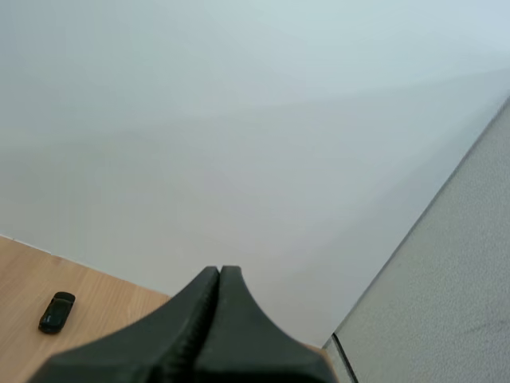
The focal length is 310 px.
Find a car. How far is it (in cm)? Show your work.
Location: (56, 312)
Edge pixels: (46, 333), (67, 292)
Apparent size = sqrt((67 - 46)^2 + (333 - 292)^2) = 46 px
Actual size: about 6.0 cm
Distance = focal length * actual size / apparent size = 310 * 6.0 / 46 = 40.4 cm
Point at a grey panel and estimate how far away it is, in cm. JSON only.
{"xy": [446, 303], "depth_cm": 45.9}
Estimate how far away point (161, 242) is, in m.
0.516
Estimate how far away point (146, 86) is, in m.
0.426
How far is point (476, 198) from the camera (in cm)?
47.6
